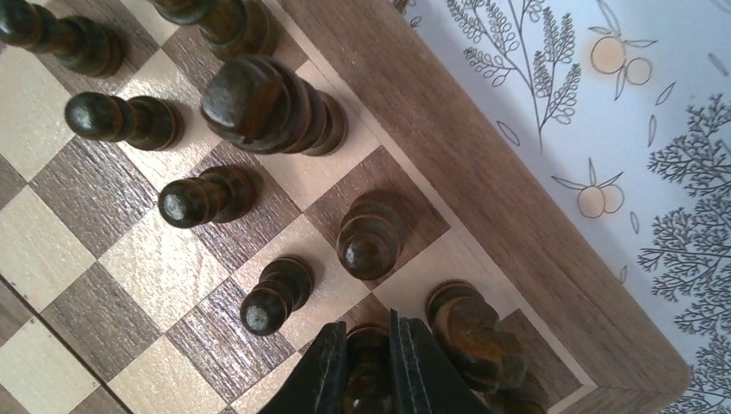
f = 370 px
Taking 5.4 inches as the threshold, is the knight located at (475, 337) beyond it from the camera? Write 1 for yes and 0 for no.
0

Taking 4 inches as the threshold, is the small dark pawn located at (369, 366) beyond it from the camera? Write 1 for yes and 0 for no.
0

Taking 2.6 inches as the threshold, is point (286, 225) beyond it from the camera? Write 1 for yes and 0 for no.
1

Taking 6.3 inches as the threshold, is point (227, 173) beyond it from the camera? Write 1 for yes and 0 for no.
0

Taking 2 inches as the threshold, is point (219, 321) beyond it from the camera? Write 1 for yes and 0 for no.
1

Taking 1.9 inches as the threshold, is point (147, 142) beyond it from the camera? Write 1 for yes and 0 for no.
1

